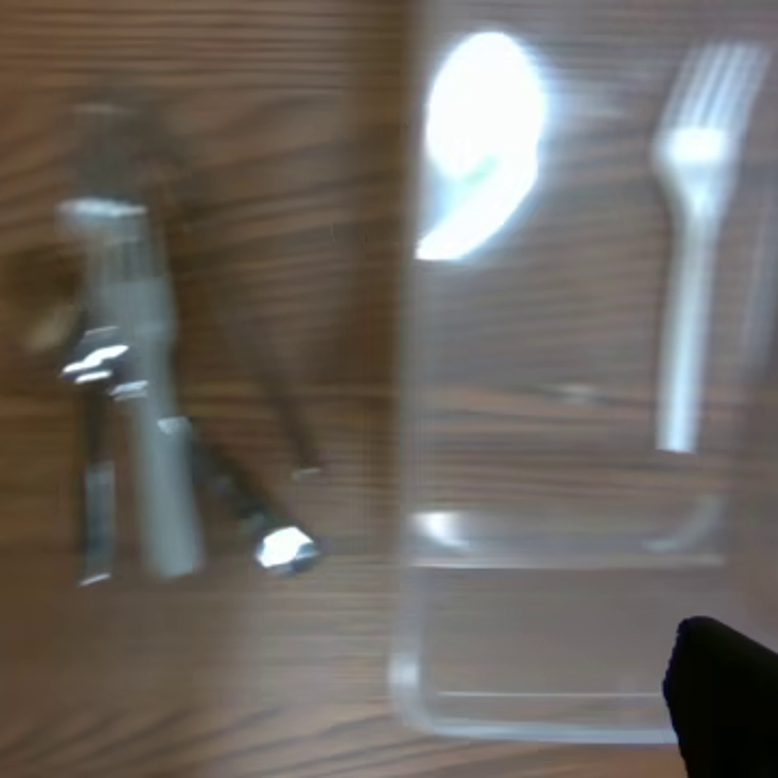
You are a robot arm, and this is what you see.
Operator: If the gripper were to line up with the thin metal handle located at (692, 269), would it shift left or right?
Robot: right
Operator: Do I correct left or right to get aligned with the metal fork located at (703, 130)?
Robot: right
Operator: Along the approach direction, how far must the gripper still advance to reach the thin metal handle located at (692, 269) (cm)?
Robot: 22.9 cm
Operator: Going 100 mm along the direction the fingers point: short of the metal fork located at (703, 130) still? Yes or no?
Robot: yes
